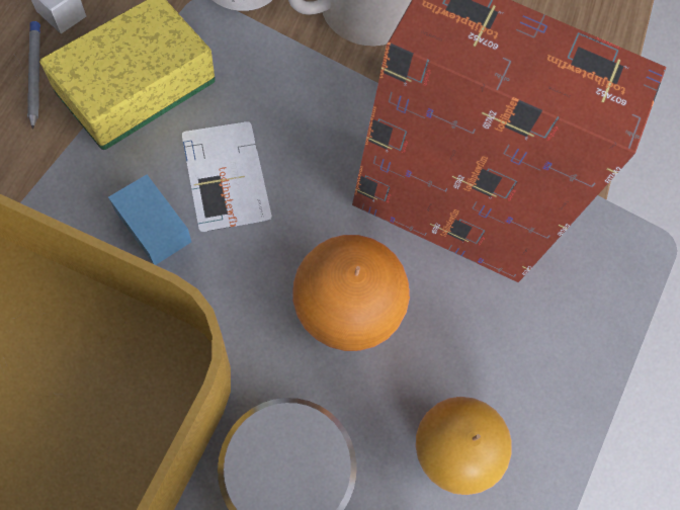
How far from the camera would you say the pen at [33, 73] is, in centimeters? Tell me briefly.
Depth: 56.3 cm.

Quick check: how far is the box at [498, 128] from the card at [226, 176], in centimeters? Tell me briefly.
~23.4 cm

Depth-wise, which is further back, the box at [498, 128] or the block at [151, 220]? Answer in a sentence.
My answer is the block.

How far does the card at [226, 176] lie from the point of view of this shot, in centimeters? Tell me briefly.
55.0 cm or so.

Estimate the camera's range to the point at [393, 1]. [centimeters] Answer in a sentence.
That's 56.1 cm.

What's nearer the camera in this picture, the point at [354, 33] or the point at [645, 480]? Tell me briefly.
Going with the point at [354, 33].

